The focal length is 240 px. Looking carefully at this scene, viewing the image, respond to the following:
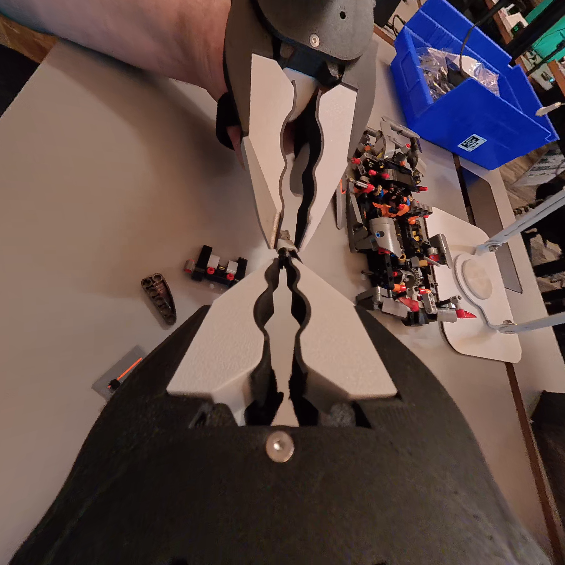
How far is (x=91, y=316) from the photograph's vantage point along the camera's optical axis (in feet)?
0.530

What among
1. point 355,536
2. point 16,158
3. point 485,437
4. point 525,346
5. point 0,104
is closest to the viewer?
point 355,536

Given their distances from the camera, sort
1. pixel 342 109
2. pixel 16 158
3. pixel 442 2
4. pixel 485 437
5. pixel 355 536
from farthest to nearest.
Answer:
pixel 442 2 → pixel 485 437 → pixel 16 158 → pixel 342 109 → pixel 355 536

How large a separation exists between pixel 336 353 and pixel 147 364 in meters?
0.057

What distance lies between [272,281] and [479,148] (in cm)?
59.2

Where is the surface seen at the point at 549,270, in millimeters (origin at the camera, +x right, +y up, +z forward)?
(1209, 54, 1073)

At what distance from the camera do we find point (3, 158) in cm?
16.8

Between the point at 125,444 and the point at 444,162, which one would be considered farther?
the point at 444,162

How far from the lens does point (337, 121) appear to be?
146 mm

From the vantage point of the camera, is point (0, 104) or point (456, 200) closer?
point (0, 104)

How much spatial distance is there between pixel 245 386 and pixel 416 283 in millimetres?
262

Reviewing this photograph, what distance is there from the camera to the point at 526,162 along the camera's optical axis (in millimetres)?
2782

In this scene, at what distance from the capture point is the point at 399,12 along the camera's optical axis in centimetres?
60.0

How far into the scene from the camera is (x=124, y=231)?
0.611 feet

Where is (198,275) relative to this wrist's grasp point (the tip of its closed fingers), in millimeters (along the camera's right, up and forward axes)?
(-68, -9, 37)

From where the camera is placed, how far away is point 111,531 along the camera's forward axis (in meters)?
0.039

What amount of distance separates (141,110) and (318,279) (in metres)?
0.249

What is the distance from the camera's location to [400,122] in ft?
1.414

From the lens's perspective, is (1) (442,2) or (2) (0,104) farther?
(1) (442,2)

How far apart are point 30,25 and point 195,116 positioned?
0.143 metres

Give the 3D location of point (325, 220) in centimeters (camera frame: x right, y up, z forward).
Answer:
(5.0, 7.3, 28.0)

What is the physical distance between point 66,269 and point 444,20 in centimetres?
70.2

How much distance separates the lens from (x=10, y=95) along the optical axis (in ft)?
0.757

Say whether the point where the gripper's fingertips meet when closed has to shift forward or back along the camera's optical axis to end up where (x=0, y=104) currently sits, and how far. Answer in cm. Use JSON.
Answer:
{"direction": "forward", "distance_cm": 7.0}

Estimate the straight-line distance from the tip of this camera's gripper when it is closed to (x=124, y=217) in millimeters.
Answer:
137

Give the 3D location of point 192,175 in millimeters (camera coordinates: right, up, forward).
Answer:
(-86, 102, 226)

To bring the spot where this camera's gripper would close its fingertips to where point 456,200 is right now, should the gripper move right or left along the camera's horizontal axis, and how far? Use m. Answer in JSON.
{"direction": "right", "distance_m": 0.313}
